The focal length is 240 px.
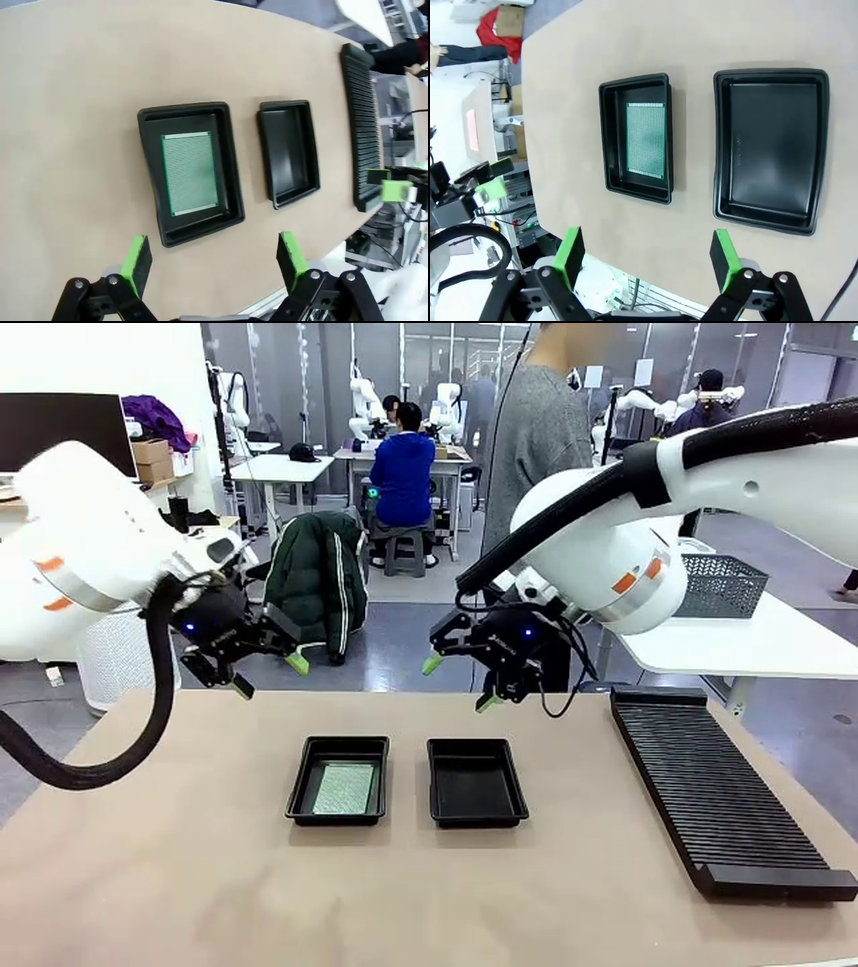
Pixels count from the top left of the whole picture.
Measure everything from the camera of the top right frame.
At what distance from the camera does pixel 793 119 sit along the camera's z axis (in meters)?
0.25

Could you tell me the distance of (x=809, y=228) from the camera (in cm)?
22.9

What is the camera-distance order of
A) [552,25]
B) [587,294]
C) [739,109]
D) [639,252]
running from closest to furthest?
[739,109] < [639,252] < [552,25] < [587,294]

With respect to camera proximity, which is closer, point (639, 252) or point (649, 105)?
point (649, 105)

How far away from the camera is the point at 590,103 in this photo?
454 millimetres

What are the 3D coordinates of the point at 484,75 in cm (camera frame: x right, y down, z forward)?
(-214.2, -122.1, 253.0)

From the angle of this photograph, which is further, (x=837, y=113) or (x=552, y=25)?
(x=552, y=25)

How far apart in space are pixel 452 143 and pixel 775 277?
129.88 inches

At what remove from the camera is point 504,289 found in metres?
0.08

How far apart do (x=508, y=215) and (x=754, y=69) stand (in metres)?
1.73

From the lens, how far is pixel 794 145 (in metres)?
0.25

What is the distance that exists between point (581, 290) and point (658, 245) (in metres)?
0.41

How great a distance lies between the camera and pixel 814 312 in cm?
25.1

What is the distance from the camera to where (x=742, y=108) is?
28.4 centimetres

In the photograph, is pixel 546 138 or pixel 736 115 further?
pixel 546 138

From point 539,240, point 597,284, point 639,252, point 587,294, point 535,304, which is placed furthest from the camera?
point 539,240

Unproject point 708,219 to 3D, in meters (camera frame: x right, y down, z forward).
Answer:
(0.098, 0.080, 0.349)

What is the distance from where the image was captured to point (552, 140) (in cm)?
56.6

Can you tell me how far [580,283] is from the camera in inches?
27.00

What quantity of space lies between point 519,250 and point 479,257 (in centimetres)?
72.3

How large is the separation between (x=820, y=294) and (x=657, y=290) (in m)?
0.49

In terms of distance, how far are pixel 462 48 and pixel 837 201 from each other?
3.09 m

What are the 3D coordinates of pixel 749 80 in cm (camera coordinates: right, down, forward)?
(12.8, -10.6, 25.9)
